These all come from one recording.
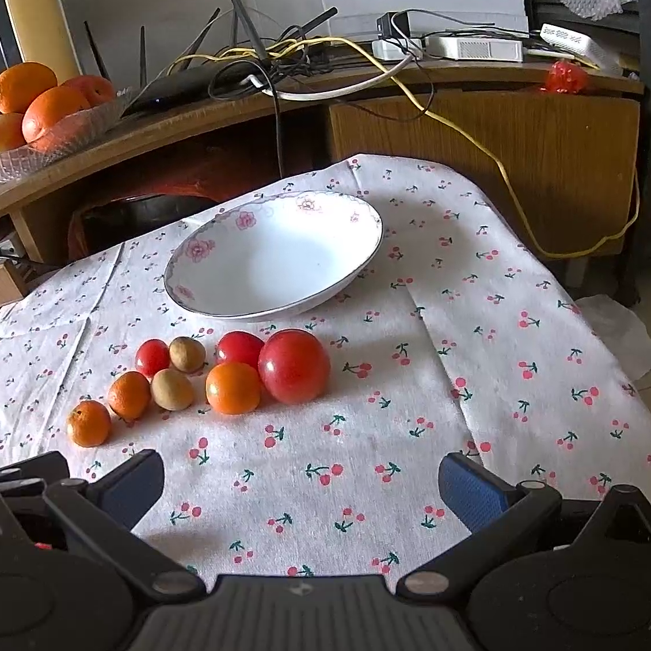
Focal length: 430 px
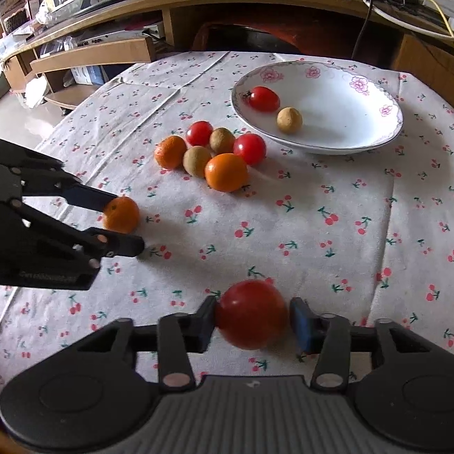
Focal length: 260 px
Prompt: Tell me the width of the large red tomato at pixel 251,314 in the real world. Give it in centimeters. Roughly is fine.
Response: 4 centimetres

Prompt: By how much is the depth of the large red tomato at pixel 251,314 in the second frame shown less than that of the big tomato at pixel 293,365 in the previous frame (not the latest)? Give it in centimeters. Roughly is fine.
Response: 12 centimetres

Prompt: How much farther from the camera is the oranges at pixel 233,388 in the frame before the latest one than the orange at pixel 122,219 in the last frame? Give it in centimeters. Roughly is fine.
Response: 6 centimetres

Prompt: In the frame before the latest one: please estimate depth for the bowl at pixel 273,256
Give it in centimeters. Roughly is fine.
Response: 37 centimetres

